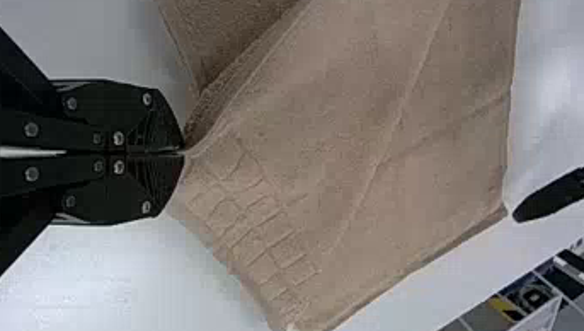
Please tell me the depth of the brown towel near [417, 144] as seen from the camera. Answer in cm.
It's roughly 39.0 cm from the lens.
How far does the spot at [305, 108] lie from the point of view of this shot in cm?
It's roughly 30.6 cm from the lens.
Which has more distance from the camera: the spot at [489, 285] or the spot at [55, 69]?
The spot at [489, 285] is further.
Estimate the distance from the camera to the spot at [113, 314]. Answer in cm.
That's 32.1 cm.
